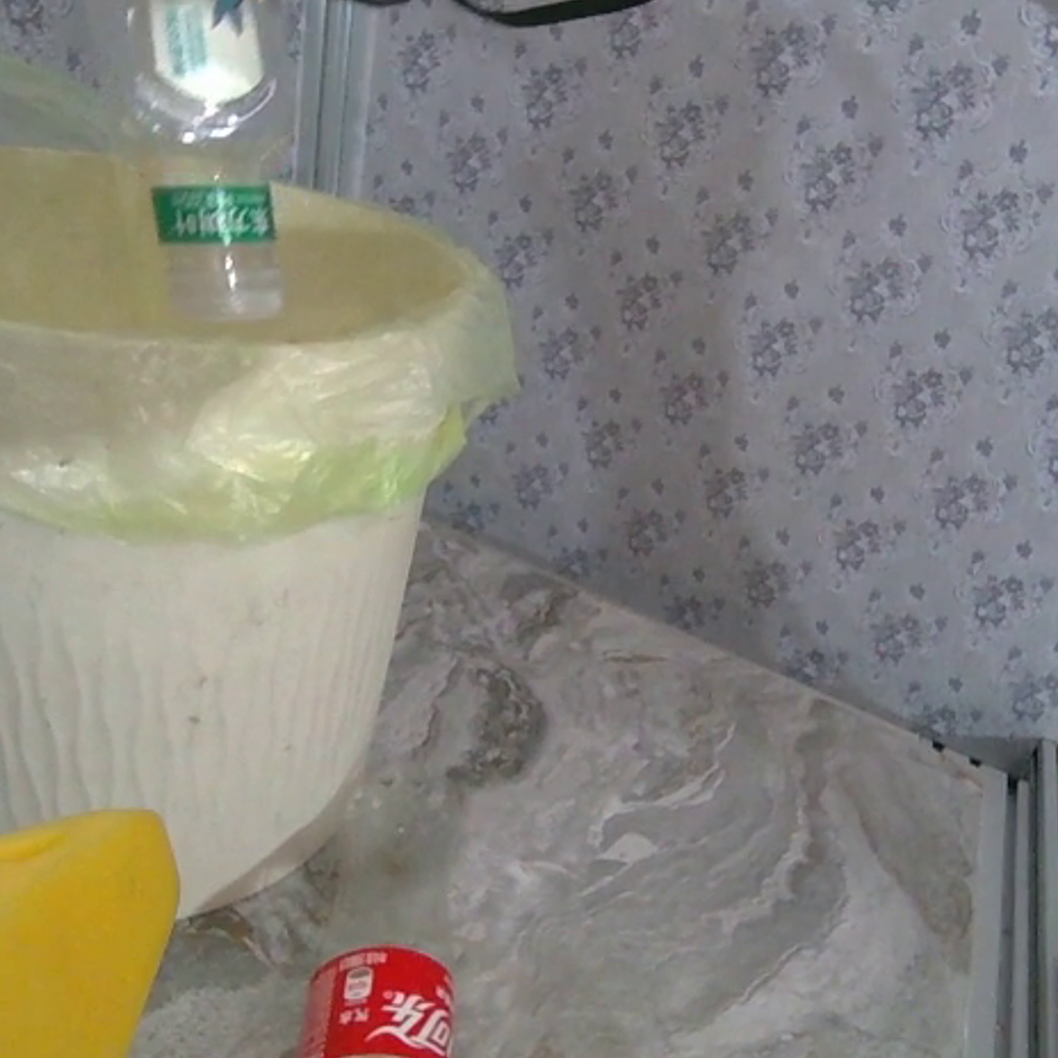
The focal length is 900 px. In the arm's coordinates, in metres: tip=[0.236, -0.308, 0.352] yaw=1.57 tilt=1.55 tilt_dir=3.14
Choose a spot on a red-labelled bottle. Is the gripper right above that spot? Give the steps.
Red-labelled bottle: pixel (377, 1015)
Going straight down, the gripper lands: below the image
Error right in the image ≈ -0.039 m
Error up in the image ≈ 0.155 m
Image right, in the arm's axes = (cos(yaw), sin(yaw)) = (cos(1.57), sin(1.57)) = (0.001, 1.000)
Image up, in the arm's axes = (-sin(yaw), cos(yaw)) = (-1.000, 0.001)
Move = error right × image right + error up × image up = -0.039 × (0.001, 1.000) + 0.155 × (-1.000, 0.001) = (-0.155, -0.039) m
Goal = tip + move = (0.236, -0.308) + (-0.155, -0.039) = (0.081, -0.347) m
Distance to move = √((-0.155)² + (-0.039)²) = 0.160 m
Lined up (within 0.02 m)? 0.160 ≥ 0.02, so no
